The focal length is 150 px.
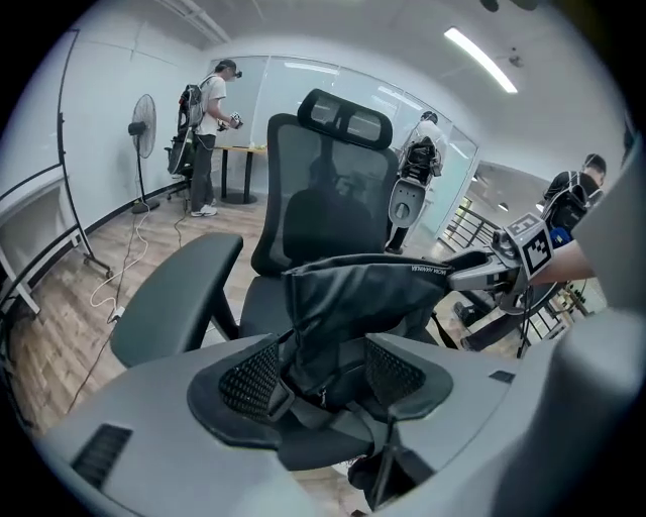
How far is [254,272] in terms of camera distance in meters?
1.013

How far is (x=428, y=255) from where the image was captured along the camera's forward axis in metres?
2.236

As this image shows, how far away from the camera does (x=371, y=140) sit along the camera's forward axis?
1.637 feet

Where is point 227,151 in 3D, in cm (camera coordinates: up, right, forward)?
(148.5, -135.3, 167.8)

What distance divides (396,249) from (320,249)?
1708 mm

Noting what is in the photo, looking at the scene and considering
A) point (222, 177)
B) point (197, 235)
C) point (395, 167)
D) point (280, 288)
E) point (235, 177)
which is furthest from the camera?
point (235, 177)

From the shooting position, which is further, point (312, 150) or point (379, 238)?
point (379, 238)

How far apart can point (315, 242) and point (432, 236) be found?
3.956 m

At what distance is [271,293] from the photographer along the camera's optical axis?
1.363 ft

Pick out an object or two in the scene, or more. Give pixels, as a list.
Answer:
- fan [144, 125]

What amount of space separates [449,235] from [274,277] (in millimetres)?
5030

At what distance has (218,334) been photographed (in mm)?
628

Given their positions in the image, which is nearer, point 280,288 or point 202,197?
point 280,288

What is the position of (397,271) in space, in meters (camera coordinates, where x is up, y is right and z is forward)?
(-0.019, 0.099, 0.193)

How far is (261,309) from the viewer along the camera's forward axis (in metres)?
0.355

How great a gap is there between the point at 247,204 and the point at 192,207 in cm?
76.2

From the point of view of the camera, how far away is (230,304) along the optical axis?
0.764 metres

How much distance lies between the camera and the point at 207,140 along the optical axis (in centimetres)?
109.5
